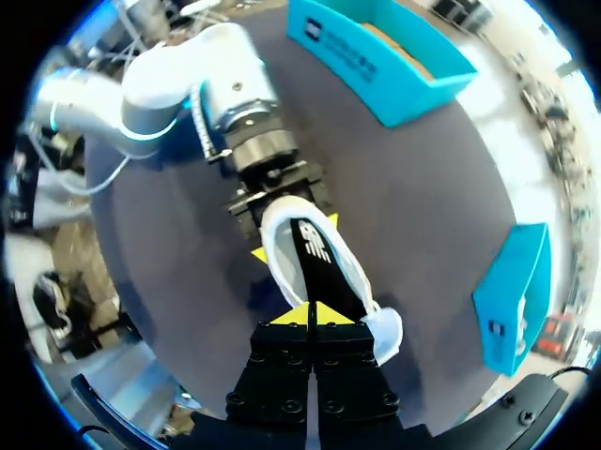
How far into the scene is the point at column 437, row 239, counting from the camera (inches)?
12.8
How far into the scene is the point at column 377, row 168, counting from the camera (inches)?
12.4
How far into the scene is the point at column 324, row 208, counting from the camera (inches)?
10.1
